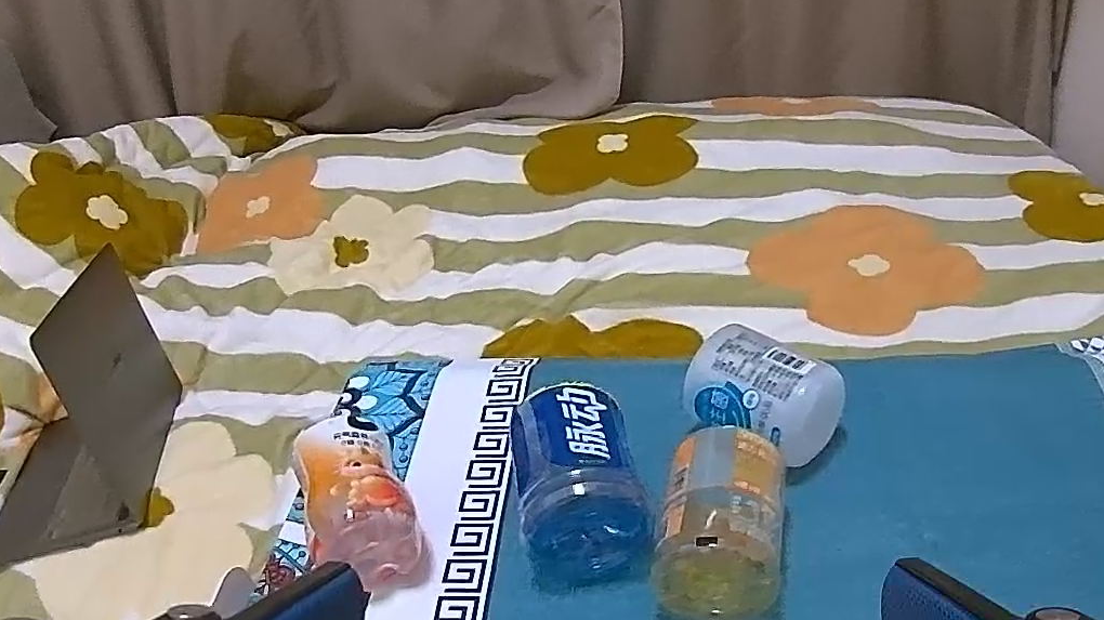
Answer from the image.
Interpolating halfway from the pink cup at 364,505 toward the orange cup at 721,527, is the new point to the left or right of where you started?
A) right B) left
A)
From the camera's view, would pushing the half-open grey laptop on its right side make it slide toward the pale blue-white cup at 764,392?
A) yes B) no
B)
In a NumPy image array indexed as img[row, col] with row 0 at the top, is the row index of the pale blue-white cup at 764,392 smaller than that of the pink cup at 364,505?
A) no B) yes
B)
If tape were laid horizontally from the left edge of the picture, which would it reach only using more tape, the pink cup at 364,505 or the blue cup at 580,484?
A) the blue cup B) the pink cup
A)
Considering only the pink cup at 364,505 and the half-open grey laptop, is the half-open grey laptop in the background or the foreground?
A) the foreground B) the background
B)
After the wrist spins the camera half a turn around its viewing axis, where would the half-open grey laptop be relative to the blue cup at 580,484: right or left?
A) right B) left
A)
